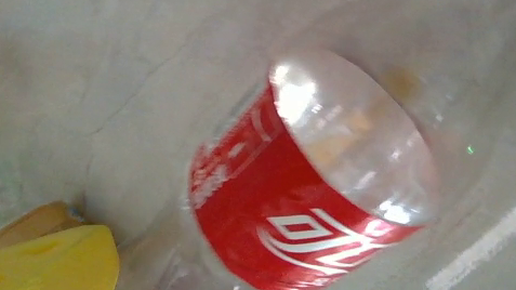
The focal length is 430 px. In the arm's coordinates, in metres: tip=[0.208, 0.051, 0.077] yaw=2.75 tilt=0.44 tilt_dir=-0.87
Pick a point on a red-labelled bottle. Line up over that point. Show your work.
Red-labelled bottle: pixel (325, 193)
Spot straight below the gripper: (339, 226)
Offset right in the picture ≈ -0.003 m
Offset up in the picture ≈ 0.008 m
Picture right, in the arm's axes = (cos(yaw), sin(yaw)) = (cos(2.75), sin(2.75)) = (-0.924, 0.382)
Picture up, in the arm's axes = (-sin(yaw), cos(yaw)) = (-0.382, -0.924)
Move = offset right · picture right + offset up · picture up = -0.003 · (-0.924, 0.382) + 0.008 · (-0.382, -0.924) = (0.000, -0.009) m
Target = tip + move = (0.208, 0.051) + (0.000, -0.009) = (0.208, 0.042) m
Length of the move = √(0.000² + (-0.009)²) = 0.009 m
Lined up before the move (within 0.02 m)? 0.009 < 0.02, so yes
